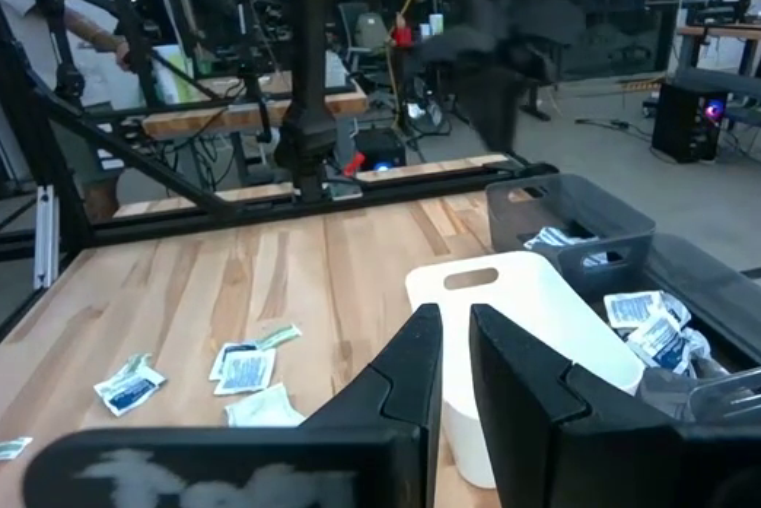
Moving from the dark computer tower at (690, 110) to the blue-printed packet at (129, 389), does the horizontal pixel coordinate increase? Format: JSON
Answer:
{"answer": "no"}
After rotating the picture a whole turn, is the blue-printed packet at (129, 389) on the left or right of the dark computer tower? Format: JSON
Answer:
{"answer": "left"}
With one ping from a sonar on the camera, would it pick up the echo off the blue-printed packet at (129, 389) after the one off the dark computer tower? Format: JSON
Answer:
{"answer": "no"}
